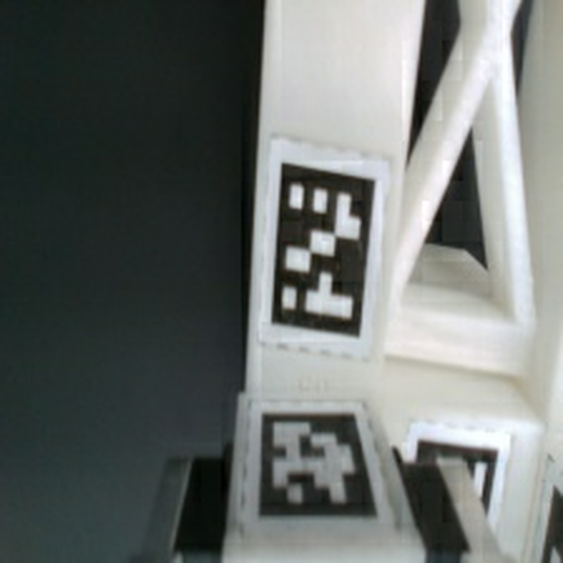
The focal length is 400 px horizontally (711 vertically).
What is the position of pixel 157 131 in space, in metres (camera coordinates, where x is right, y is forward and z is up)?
(-0.056, 0.172, 0.035)

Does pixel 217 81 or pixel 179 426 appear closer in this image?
pixel 217 81

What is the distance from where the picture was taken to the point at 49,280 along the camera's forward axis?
17.9 cm

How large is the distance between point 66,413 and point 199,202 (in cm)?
8.7

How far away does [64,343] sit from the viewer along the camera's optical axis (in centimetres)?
18.4

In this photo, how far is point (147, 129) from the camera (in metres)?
0.172

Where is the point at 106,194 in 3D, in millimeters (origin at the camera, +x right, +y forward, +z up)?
(-78, 175, 20)

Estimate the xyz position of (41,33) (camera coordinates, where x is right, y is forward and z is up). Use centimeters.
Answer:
(-10.0, 16.3, 5.6)

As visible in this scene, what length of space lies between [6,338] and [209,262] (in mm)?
95

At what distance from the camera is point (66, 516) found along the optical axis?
19.8cm

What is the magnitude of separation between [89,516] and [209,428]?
0.215 ft

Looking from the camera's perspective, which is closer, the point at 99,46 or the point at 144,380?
the point at 99,46

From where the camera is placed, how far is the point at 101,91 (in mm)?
168

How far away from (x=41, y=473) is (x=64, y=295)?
54mm

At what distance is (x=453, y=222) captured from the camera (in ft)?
0.536

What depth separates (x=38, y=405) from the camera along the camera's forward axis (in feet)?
0.616

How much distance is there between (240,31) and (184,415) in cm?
10.4

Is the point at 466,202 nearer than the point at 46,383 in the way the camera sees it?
Yes

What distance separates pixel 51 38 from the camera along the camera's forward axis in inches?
6.45

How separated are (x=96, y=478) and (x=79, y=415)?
0.066 ft

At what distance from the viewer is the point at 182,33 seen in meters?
0.167
